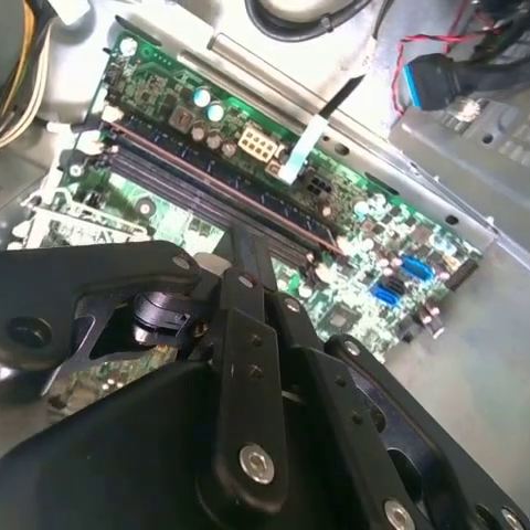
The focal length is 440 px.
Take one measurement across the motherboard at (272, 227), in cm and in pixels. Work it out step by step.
Physical size ≈ 24.1 cm
Endpoints: (79, 137), (440, 305)
Size in pixels = sqrt((440 - 79)^2 + (305 - 137)^2) = 398 px
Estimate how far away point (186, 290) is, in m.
0.111
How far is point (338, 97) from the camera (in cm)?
22.0
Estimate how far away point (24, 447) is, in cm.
5.8
